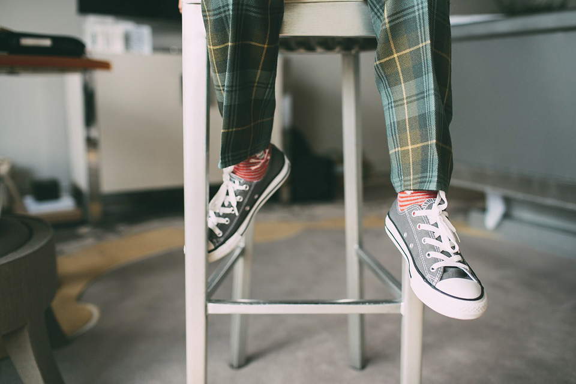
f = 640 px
- Can I get the width of the metal pipe at [302, 306]?
A: 6.4 centimeters
B: 2.3 centimeters
C: 3.8 centimeters
- B
- How much jaw opening does the gray canvas sneaker at [436, 259] require?
A: 9.0 centimeters
B: 13.4 centimeters
C: 6.0 centimeters
D: 4.1 centimeters
- A
- Tell me how far into the scene the white rubber toe cap at [460, 288] sits, measured from the camera.
A: 101.0 centimeters
B: 54.1 centimeters
C: 28.9 centimeters
- A
- Depth estimate for the red striped sock at [414, 198], please.
A: 110.6 centimeters
B: 202.3 centimeters
C: 60.4 centimeters
D: 33.0 centimeters
- A
- Before I go further, how long is the metal pipe at [302, 306]?
A: 73.2 centimeters
B: 34.6 centimeters
- B
